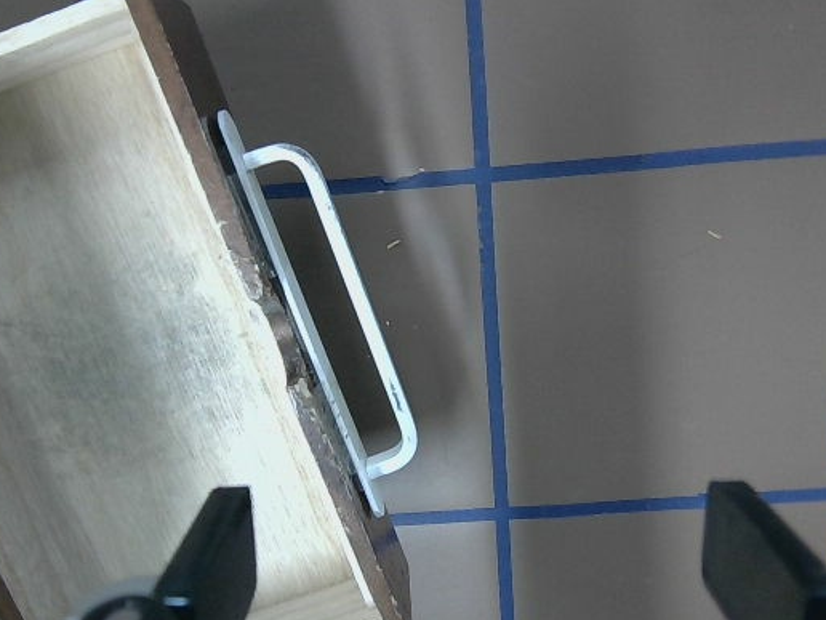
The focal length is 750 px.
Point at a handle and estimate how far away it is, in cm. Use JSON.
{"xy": [370, 467], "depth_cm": 36.2}
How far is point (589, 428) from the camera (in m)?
0.511
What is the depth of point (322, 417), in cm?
32.9
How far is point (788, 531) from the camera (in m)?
0.122
